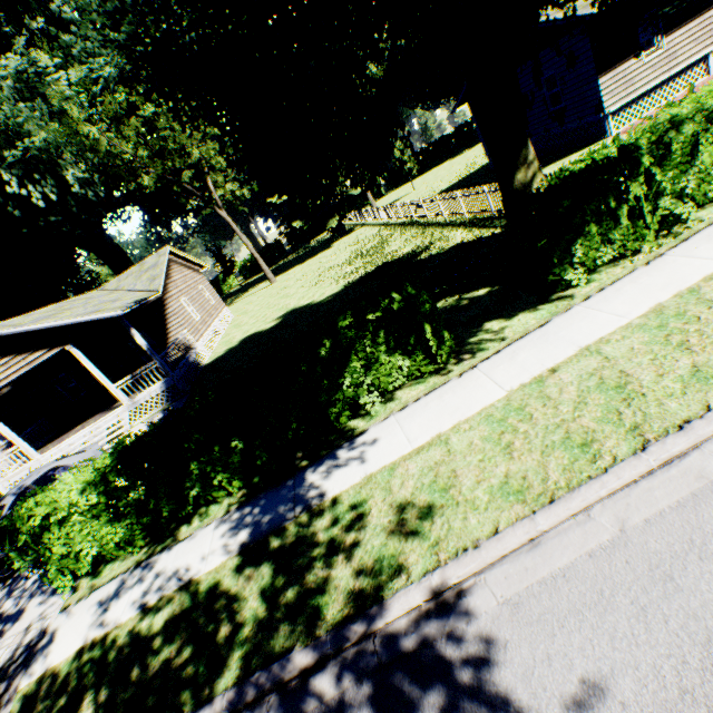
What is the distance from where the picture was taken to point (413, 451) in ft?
18.6

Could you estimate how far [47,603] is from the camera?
7.79m

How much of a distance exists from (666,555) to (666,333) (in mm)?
3247

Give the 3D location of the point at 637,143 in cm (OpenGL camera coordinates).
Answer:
(507, 385, -643)

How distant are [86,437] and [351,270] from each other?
15.5 meters

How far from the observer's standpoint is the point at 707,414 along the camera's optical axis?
384cm

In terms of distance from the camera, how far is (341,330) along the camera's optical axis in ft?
21.3

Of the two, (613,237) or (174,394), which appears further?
(174,394)

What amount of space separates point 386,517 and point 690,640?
306 cm

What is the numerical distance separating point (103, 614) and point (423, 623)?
20.0 feet

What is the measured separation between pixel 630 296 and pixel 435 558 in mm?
5430

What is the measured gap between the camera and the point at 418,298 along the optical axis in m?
6.50

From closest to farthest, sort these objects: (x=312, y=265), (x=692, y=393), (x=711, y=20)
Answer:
(x=692, y=393) < (x=711, y=20) < (x=312, y=265)

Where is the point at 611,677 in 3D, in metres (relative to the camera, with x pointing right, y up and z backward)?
(1.95, -2.46, -2.72)

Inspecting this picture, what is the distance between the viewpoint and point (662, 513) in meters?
3.43

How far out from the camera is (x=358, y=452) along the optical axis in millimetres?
6395

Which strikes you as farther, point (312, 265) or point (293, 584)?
point (312, 265)

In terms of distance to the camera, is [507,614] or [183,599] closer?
[507,614]

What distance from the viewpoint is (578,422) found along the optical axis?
15.0 ft

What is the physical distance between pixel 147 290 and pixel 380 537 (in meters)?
19.9

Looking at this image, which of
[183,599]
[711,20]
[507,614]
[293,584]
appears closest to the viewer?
[507,614]

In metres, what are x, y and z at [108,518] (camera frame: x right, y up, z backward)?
(-4.92, -3.22, -7.08)

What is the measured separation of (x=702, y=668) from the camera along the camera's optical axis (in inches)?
99.9
